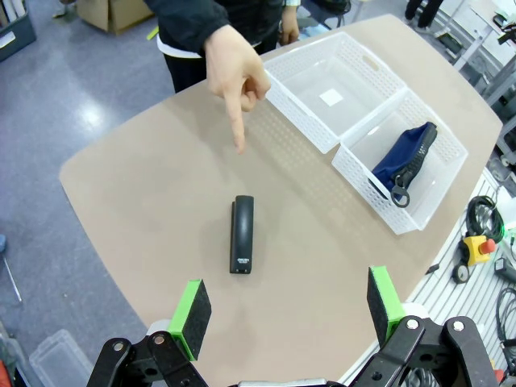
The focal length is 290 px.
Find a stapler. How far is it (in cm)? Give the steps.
Position in the image: (243, 234)
Edges: (240, 273), (243, 195)
Apparent span = √((243 - 240)² + (273 - 195)²) = 78 px
Real span ≈ 11.6 cm
Depth = focal length × real span / apparent span = 290 × 11.6 / 78 = 43.1 cm
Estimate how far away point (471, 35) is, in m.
2.43
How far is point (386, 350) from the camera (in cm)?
7.5
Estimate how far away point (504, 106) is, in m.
1.82
